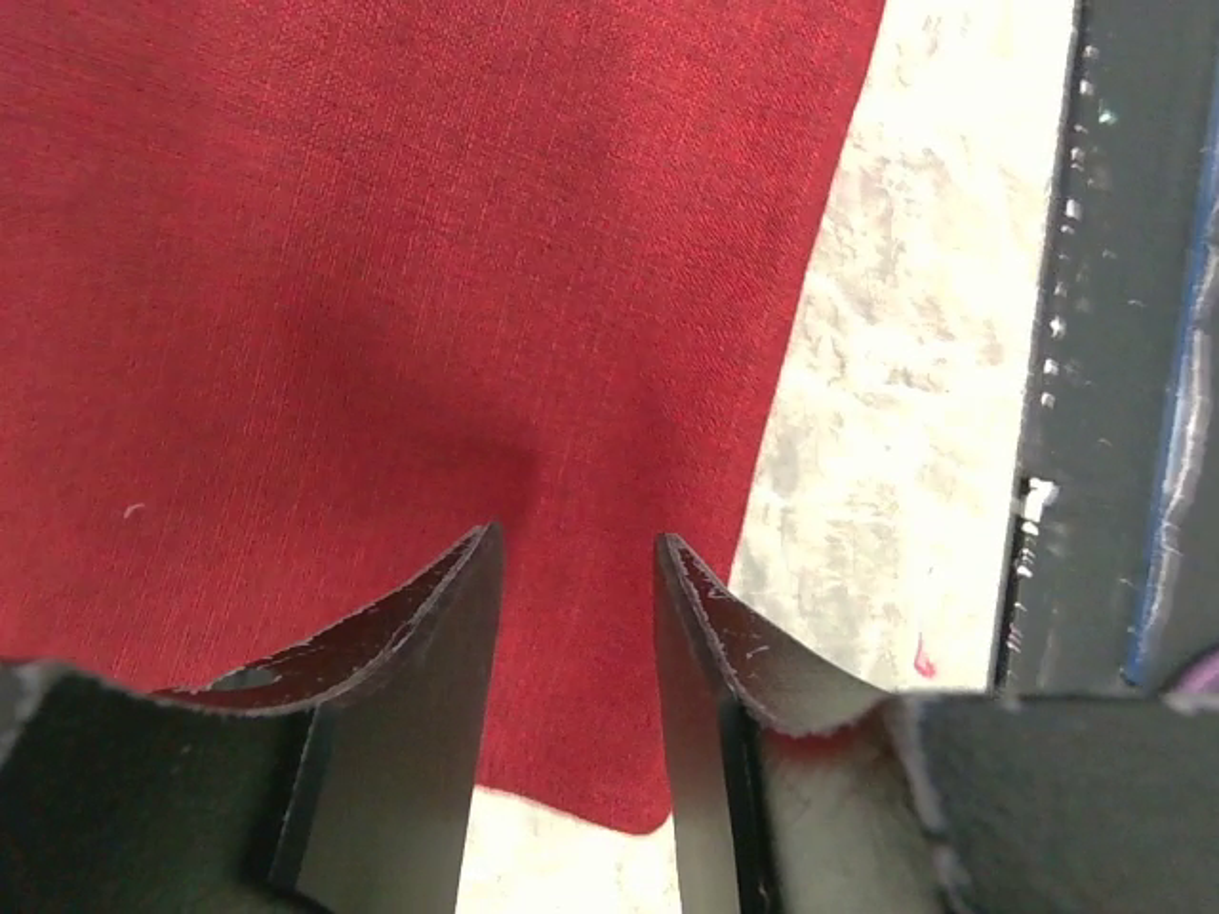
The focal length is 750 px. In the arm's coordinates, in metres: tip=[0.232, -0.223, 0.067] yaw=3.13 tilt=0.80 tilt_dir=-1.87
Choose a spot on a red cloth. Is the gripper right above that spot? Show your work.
Red cloth: at (370, 277)
Where the gripper would land: (531, 505)
Gap right in the picture ~ -0.040 m
Gap up in the picture ~ 0.058 m
Picture right, in the arm's axes = (cos(yaw), sin(yaw)) = (cos(3.13), sin(3.13)) = (-1.000, 0.012)
Picture up, in the arm's axes = (-sin(yaw), cos(yaw)) = (-0.012, -1.000)
Move = gap right * picture right + gap up * picture up = -0.040 * (-1.000, 0.012) + 0.058 * (-0.012, -1.000) = (0.039, -0.058) m
New position = tip + move = (0.232, -0.223) + (0.039, -0.058) = (0.271, -0.281) m
Length of the move = sqrt(0.039**2 + (-0.058)**2) = 0.070 m
Lined up (within 0.02 m)? 0.070 >= 0.02, so no
